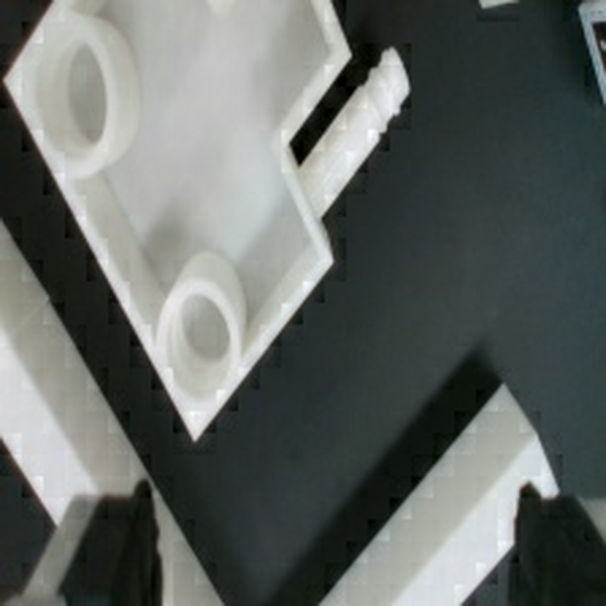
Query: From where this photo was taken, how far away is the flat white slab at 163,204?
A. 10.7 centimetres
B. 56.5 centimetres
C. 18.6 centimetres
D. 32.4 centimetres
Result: C.
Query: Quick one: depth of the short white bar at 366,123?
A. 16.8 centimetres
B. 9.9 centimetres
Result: A.
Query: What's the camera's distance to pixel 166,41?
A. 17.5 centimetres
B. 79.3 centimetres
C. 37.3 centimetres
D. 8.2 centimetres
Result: A.
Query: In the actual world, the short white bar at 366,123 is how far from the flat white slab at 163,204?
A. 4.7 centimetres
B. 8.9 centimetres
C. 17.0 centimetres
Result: B.
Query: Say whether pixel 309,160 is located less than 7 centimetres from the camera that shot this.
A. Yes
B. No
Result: B.
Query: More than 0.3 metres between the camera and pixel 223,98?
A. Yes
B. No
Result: B.
